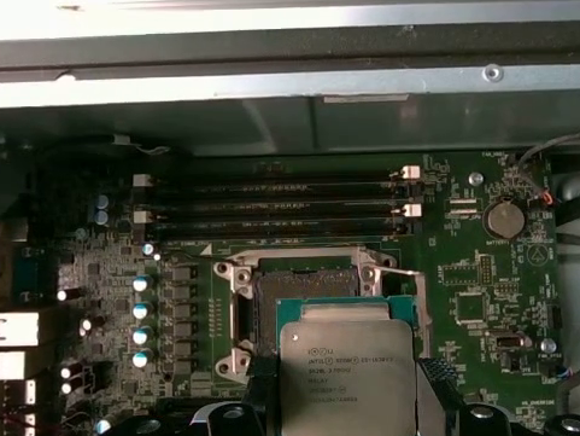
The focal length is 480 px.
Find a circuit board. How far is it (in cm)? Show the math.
Location: (486, 271)
Edges: (83, 290), (556, 290)
Size in pixels = 556 - 83 = 473 px
Real size: about 27.0 cm
Distance from the camera = focal length * real size / size in pixels = 480 * 27.0 / 473 = 27.4 cm
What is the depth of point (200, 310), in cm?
27.0
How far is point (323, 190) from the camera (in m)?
0.273
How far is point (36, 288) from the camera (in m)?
0.268
